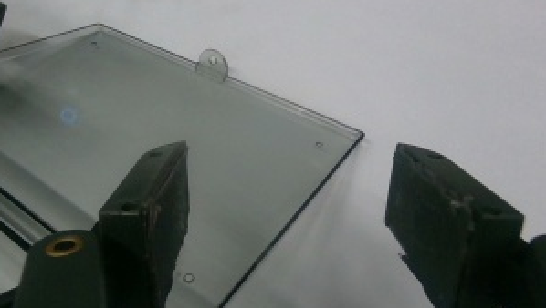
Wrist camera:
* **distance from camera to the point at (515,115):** 199 millimeters.
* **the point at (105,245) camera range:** 71 millimeters.
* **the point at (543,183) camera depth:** 176 millimeters.
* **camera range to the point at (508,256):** 65 millimeters.
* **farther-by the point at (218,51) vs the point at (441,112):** 32 millimeters.
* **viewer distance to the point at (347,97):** 209 millimeters.
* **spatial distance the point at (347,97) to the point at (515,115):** 81 millimeters.
